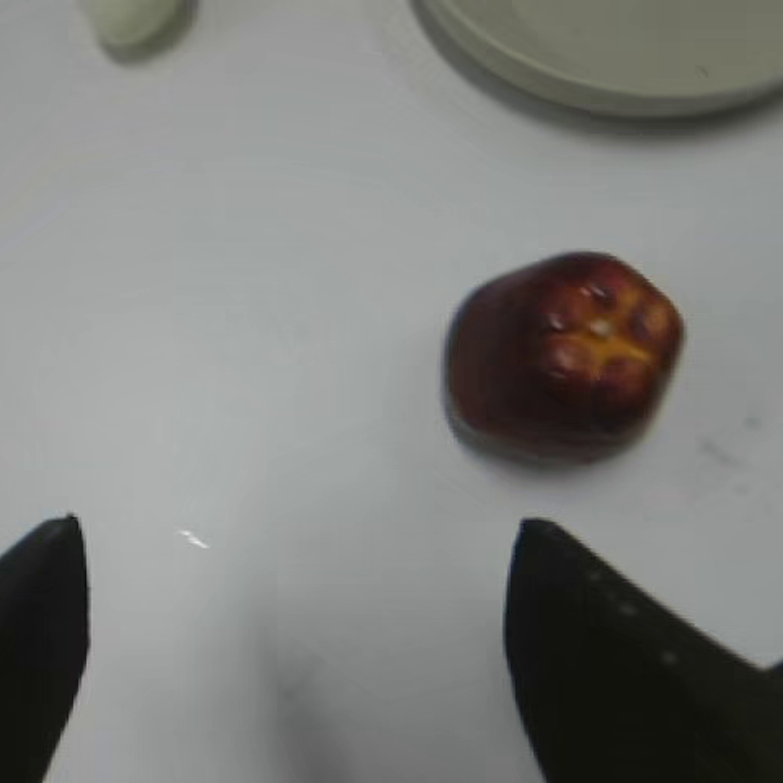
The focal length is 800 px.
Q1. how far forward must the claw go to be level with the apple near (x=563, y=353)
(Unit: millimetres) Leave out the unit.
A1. 90

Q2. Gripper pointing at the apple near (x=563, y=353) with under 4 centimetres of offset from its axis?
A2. No

